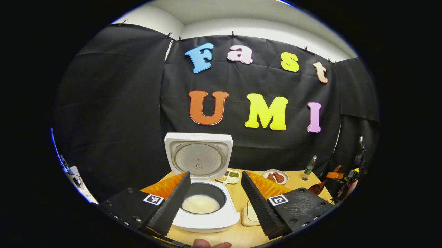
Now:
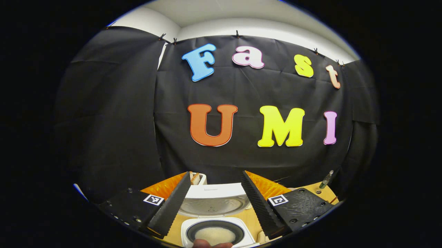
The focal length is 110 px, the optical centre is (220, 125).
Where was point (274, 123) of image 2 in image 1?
[259, 108]
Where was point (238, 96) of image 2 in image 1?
[230, 85]
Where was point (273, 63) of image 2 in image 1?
[261, 59]
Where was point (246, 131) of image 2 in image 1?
[235, 113]
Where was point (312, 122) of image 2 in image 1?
[295, 110]
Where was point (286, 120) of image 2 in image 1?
[270, 106]
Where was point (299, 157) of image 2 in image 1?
[283, 140]
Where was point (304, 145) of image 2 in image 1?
[288, 130]
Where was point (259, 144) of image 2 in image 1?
[245, 125]
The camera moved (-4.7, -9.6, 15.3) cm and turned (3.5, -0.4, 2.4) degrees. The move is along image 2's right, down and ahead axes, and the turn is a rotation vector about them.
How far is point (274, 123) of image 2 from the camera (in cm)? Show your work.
In image 1: (259, 108)
Lens distortion: too large to triangulate
Depth ≈ 63.3 cm
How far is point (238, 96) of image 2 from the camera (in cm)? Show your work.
In image 1: (230, 85)
Lens distortion: too large to triangulate
Depth ≈ 66.0 cm
